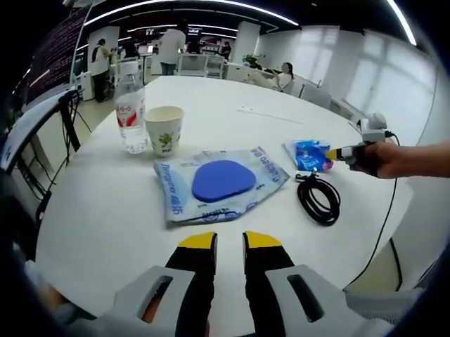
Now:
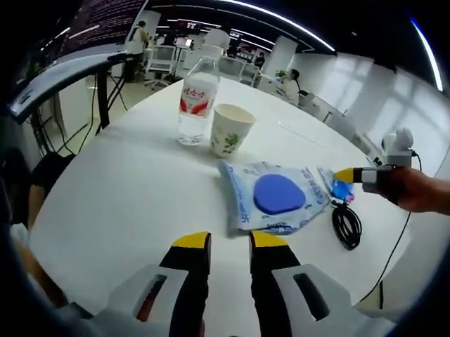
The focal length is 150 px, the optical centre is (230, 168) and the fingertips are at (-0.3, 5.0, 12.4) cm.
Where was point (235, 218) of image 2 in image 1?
[166, 211]
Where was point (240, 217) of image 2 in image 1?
[170, 210]
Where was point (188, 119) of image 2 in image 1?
[128, 131]
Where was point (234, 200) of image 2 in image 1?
[165, 195]
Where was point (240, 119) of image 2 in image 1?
[166, 119]
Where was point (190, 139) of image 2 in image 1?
[136, 147]
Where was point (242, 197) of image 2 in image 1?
[177, 190]
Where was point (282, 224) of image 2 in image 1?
[222, 210]
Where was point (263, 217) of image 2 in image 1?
[199, 206]
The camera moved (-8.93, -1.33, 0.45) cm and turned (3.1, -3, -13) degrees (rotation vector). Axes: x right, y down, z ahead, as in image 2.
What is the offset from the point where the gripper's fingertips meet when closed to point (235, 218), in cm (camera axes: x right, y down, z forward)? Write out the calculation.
Match in image 1: (166, 211)
Lens distortion: too large to triangulate
Estimated depth ≈ 17.4 cm
Right of the camera ≈ 0.6 cm
Down from the camera ≈ 6.0 cm
From the fingertips = (right, down, depth) − fingertips = (0.6, 6.0, 17.4) − (-0.3, 5.0, 12.4) = (0.9, 1.0, 5.0) cm
Between the fingers? no
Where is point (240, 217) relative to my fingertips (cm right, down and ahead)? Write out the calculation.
Match in image 1: (170, 210)
Lens distortion: too large to triangulate
Estimated depth ≈ 17.5 cm
Right of the camera ≈ 1.2 cm
Down from the camera ≈ 6.0 cm
From the fingertips = (right, down, depth) − fingertips = (1.2, 6.0, 17.5) − (-0.3, 5.0, 12.4) = (1.5, 1.0, 5.1) cm
Between the fingers? no
